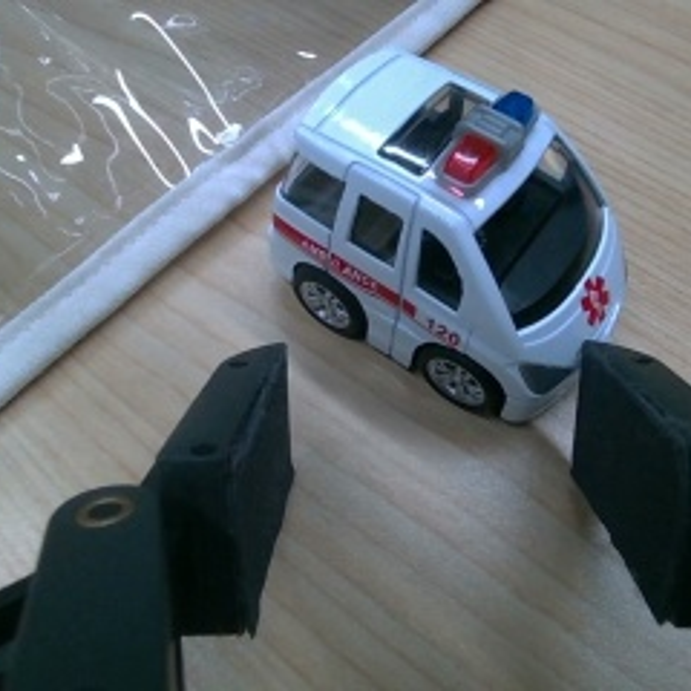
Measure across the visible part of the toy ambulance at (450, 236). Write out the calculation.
Actual size ≈ 4.7 cm
Opposite edges: (382, 351), (532, 98)
Size in pixels = √((532 - 382)² + (351 - 98)²) = 294 px
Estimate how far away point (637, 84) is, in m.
0.162
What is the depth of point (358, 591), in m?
0.100
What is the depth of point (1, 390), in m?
0.112
